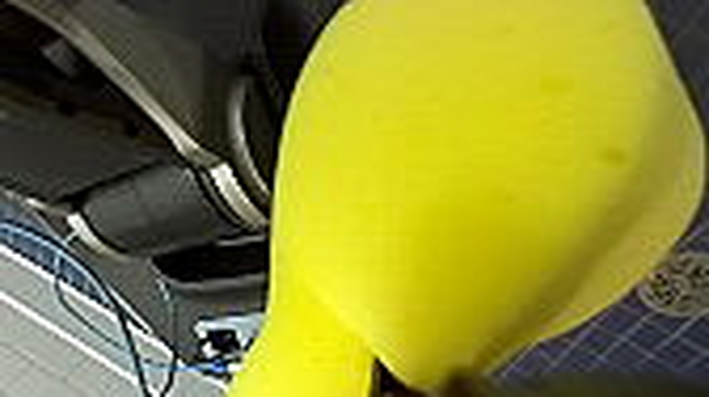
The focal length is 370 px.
Operator: Compute the depth of the round drain located at (681, 285) in camera coordinates. No need to be exact.
Robot: ~59 centimetres.
Operator: between pixel (175, 221) and pixel (221, 348) which is further from camera
Robot: Pixel (221, 348).
Operator: Please compute the straight-line distance between pixel (78, 175) and the round drain located at (681, 285). No need to be exact.
Robot: ~82 centimetres.
